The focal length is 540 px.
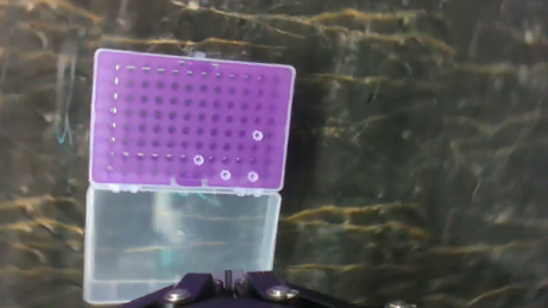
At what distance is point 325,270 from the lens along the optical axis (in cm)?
42.2

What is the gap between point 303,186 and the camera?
40.3 centimetres

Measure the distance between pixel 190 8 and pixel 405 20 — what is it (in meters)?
0.157

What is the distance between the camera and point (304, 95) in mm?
389

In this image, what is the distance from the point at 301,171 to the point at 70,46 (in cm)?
18.4

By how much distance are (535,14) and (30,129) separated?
37.8 centimetres

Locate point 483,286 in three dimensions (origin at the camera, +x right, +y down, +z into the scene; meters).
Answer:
(0.170, 0.107, 0.458)

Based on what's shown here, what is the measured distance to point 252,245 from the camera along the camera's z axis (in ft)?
1.316

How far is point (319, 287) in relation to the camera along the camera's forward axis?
1.390ft

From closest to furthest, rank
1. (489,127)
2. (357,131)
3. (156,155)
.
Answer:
1. (156,155)
2. (357,131)
3. (489,127)

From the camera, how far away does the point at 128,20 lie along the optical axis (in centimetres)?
34.8

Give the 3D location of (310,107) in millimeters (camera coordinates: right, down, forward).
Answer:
(27, -34, 392)

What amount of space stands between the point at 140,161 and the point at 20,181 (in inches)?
3.68

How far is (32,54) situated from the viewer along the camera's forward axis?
1.108 feet

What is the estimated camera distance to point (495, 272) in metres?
0.459

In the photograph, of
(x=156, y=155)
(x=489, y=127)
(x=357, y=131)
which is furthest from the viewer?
(x=489, y=127)

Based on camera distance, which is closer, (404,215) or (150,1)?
(150,1)

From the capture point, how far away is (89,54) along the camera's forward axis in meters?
0.346

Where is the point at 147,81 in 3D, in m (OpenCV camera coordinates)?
(-0.076, -0.043, 0.316)

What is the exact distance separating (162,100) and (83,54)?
7.1 cm

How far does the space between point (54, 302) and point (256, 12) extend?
0.248 meters

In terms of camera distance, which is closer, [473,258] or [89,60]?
[89,60]

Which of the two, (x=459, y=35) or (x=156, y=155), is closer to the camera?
(x=156, y=155)
